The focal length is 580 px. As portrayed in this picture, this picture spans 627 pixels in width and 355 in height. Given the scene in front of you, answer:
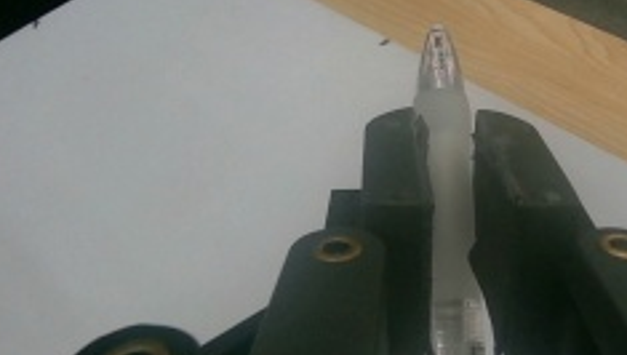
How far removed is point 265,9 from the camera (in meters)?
0.378

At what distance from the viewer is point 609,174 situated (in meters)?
0.257

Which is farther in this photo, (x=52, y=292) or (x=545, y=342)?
(x=52, y=292)

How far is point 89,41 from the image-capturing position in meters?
0.389

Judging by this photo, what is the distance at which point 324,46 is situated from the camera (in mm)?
347

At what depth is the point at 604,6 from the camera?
1344 millimetres

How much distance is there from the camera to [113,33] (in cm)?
39.1

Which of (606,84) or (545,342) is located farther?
(606,84)

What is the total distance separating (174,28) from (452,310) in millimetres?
335

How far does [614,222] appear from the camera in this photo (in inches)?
9.50

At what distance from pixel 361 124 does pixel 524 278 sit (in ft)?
0.765

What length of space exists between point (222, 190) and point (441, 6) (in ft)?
0.646

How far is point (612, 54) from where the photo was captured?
32.9 cm

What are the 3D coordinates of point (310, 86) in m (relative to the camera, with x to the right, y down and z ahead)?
(-0.001, -0.051, 0.329)

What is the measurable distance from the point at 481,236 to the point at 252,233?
198 millimetres

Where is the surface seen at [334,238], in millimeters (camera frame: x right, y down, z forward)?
(3, 8, 78)

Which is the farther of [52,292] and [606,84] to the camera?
[606,84]

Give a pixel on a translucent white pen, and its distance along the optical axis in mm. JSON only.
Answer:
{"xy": [441, 78], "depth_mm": 101}
